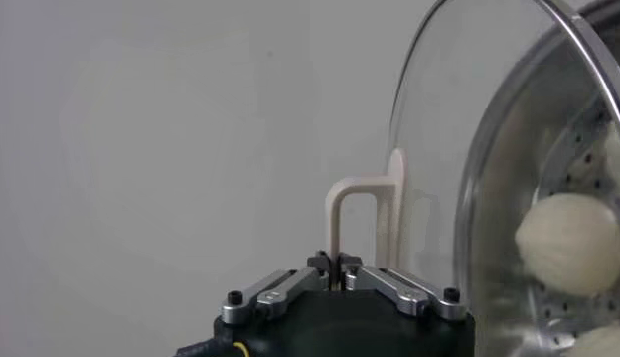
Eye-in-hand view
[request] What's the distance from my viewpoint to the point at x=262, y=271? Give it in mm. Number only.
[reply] 525
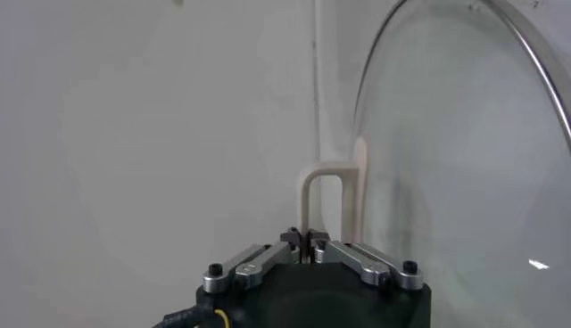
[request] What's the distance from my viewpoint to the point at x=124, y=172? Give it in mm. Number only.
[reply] 599
